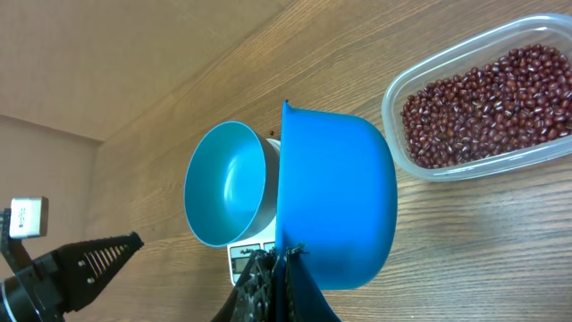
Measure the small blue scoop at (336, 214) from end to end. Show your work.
True size ≈ 6.7 cm
Opposite edges: (332, 289), (342, 114)
Apparent size = √((342 - 332)² + (289 - 114)²) = 175 px
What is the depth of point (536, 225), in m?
0.256
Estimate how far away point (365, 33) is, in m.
0.414
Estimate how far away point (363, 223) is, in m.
0.099
